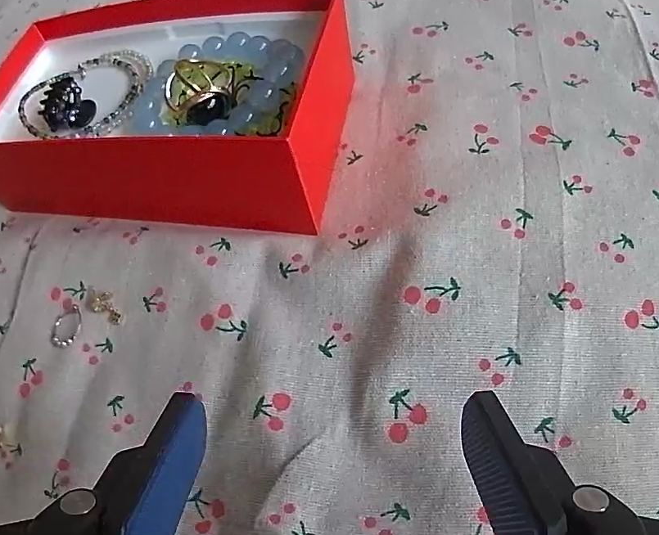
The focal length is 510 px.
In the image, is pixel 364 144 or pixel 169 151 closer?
pixel 169 151

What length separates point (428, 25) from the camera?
240mm

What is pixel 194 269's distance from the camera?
197 mm

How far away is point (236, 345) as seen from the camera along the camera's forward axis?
0.591ft

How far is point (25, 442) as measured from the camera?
173 mm

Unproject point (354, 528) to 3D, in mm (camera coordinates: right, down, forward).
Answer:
(7, 78, 137)

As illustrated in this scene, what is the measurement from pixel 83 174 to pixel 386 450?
15.9 cm

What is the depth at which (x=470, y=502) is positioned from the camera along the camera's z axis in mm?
134

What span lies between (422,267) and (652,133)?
126 mm

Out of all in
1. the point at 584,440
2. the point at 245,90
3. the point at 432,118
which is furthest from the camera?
the point at 432,118

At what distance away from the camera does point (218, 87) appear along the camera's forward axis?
182 mm

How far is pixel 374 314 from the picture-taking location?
0.17 metres

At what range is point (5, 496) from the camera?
0.16m

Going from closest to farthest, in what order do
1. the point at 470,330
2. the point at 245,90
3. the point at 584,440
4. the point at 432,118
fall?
1. the point at 584,440
2. the point at 470,330
3. the point at 245,90
4. the point at 432,118

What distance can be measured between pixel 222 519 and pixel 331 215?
0.12 metres

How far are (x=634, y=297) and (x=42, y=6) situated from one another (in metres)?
0.46

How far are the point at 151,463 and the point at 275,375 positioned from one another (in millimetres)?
87

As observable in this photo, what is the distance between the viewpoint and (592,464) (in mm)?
133

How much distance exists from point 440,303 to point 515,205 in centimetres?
4.9

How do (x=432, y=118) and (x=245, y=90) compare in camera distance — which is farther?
(x=432, y=118)

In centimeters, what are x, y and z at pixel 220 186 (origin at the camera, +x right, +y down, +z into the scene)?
(-4.0, -3.0, 18.0)

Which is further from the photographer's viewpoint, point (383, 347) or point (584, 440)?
point (383, 347)

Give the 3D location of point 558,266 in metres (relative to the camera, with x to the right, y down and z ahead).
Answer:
(0.081, -0.001, 0.166)
